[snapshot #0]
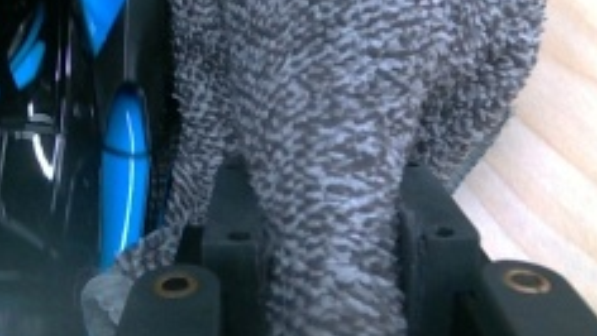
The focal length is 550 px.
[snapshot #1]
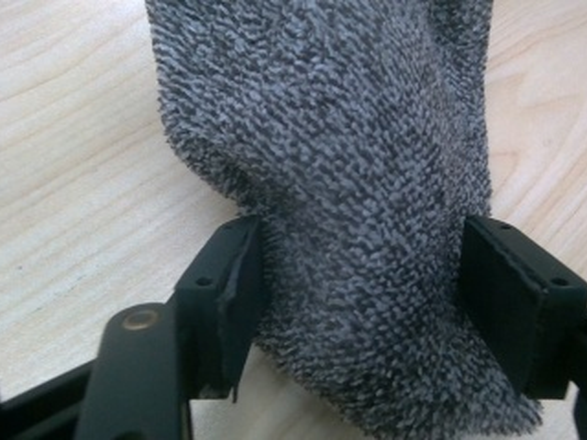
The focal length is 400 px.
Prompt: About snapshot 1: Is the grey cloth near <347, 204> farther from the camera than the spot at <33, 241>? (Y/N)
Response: N.

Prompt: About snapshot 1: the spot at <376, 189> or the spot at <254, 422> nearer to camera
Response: In the depth comparison of the spot at <376, 189> and the spot at <254, 422>, the closer one is the spot at <376, 189>.

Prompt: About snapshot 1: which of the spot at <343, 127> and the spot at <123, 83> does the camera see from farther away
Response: Seen from the camera, of the spot at <343, 127> and the spot at <123, 83> the further one is the spot at <123, 83>.

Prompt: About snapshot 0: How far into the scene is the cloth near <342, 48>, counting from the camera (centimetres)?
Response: In camera coordinates, the cloth near <342, 48> has a depth of 7.6 centimetres.

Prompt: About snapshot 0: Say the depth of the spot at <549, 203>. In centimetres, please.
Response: Measured from the camera, the spot at <549, 203> is 12.7 centimetres away.

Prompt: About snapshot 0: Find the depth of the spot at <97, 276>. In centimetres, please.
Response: Seen from the camera, the spot at <97, 276> lies at a depth of 8.6 centimetres.

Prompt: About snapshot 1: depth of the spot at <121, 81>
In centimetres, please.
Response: Seen from the camera, the spot at <121, 81> lies at a depth of 14.3 centimetres.

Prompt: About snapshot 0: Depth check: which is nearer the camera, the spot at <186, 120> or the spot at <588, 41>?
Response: Of the spot at <186, 120> and the spot at <588, 41>, the shallower in depth is the spot at <186, 120>.

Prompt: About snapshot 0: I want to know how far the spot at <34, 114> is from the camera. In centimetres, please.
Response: In camera coordinates, the spot at <34, 114> has a depth of 9.7 centimetres.

